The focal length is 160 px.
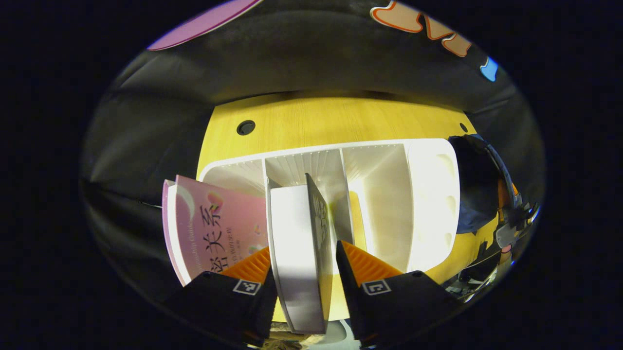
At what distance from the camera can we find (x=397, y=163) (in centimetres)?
18.5

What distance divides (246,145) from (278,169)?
0.217 metres

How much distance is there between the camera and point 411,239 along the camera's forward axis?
160 millimetres

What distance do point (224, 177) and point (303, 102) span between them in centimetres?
34.1

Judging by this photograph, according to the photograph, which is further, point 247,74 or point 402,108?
point 402,108

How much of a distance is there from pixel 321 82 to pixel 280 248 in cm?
39.8

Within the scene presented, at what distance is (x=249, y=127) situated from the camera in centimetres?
37.1

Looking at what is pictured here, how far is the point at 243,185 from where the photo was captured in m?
0.230

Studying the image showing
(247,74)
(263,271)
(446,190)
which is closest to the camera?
(263,271)

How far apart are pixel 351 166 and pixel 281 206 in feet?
0.461

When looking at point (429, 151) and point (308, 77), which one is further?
point (308, 77)

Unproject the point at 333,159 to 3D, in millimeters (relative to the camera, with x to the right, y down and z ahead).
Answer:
(26, -26, 185)

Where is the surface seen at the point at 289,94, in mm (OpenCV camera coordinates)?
(-69, -294, 408)

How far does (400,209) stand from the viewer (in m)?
0.189

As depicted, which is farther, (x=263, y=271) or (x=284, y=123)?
(x=284, y=123)

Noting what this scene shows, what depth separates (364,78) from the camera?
0.298m

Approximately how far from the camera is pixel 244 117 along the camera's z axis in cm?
38.0

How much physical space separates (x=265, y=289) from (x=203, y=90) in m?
0.442

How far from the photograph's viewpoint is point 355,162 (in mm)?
207

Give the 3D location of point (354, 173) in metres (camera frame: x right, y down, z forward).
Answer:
(0.070, -0.010, 0.256)

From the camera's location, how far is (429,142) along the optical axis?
0.546ft

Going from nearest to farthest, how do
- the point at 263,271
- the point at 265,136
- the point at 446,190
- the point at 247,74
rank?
the point at 263,271 → the point at 446,190 → the point at 247,74 → the point at 265,136

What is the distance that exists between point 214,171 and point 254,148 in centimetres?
20.6
